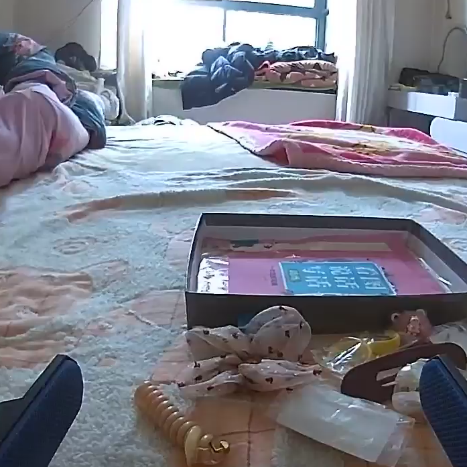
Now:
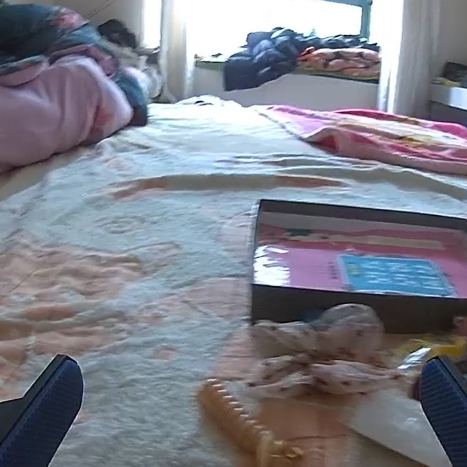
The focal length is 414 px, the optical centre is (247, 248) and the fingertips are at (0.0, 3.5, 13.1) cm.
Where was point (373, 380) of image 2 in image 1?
[298, 376]
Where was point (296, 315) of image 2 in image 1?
[229, 320]
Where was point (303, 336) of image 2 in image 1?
[233, 338]
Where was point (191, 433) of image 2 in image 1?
[127, 431]
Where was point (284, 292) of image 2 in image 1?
[217, 299]
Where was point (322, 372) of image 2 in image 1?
[249, 371]
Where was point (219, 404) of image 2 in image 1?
[153, 404]
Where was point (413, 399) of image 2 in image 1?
[343, 394]
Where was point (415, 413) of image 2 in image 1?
[341, 405]
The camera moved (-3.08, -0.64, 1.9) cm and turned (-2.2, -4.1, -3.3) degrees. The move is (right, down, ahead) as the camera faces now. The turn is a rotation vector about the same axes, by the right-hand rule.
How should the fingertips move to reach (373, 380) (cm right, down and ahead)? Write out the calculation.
Same point in image 1: (298, 376)
Lens distortion: too large to triangulate
Depth by eye ≈ 24.3 cm
Right of the camera ≈ 8.0 cm
Down from the camera ≈ 8.3 cm
Offset = (right, down, depth) - fingertips = (8.0, 8.3, 24.3) - (0.0, 3.5, 13.1) = (8.0, 4.8, 11.2) cm
If I closed now, would that point be between the fingertips? no
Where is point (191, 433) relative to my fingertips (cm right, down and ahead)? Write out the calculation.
Same point in image 1: (127, 431)
Lens distortion: too large to triangulate
Depth by eye ≈ 22.1 cm
Right of the camera ≈ -3.2 cm
Down from the camera ≈ 10.7 cm
Offset = (right, down, depth) - fingertips = (-3.2, 10.7, 22.1) - (0.0, 3.5, 13.1) = (-3.2, 7.2, 9.0) cm
If I closed now, would that point be between the fingertips? no
